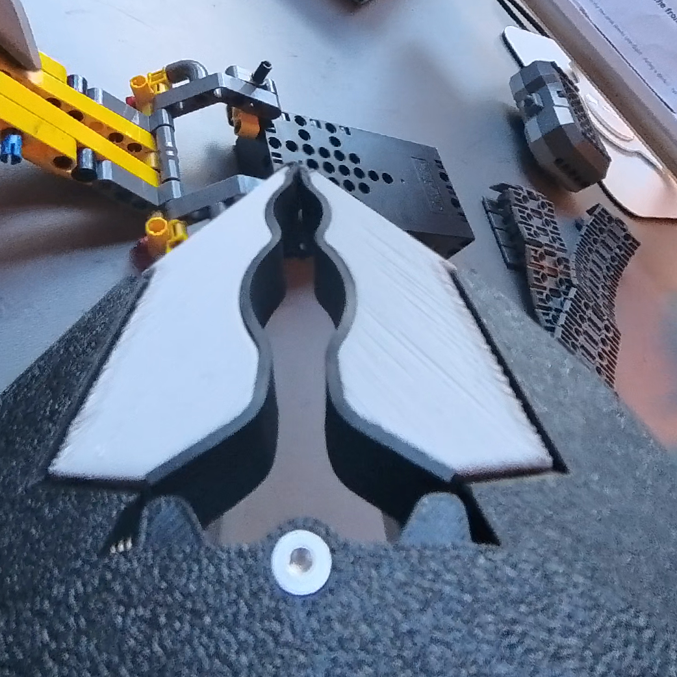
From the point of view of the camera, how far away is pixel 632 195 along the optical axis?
441mm

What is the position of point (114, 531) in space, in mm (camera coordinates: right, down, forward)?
(-25, 20, 62)

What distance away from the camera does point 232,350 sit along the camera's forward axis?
0.08 meters

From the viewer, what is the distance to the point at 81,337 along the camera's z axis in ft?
0.27

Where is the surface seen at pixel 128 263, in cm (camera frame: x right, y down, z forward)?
(-7.1, -2.6, 17.0)

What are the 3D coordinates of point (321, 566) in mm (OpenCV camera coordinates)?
(-2, 22, 59)

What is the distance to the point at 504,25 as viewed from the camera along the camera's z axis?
48.8 cm

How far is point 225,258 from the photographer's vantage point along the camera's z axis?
98 millimetres

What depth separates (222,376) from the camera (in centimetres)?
7.8

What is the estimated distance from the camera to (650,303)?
1.227 feet

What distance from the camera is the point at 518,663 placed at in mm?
53

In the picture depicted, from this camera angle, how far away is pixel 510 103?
40.5cm
